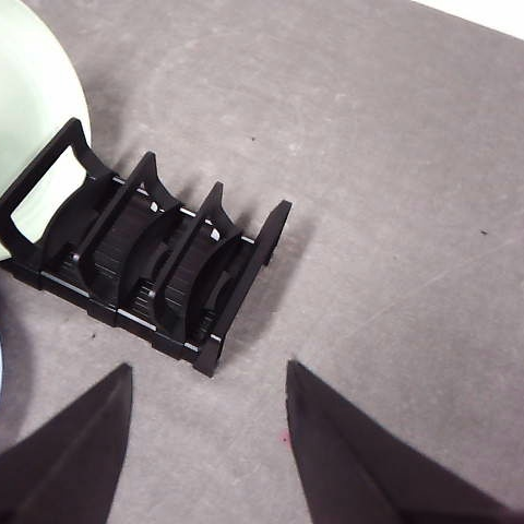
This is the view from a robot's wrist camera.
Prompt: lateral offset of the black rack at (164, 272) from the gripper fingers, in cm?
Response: 2.9 centimeters left, more or less.

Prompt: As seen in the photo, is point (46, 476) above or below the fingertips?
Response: In the photo, point (46, 476) is below the fingertips.

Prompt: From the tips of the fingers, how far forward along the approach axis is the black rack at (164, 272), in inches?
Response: Something like 7.4 inches.

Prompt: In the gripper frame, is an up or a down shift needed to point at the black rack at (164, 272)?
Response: It's down in the gripper's frame.

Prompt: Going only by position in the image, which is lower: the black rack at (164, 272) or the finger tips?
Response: The finger tips are lower in the image.

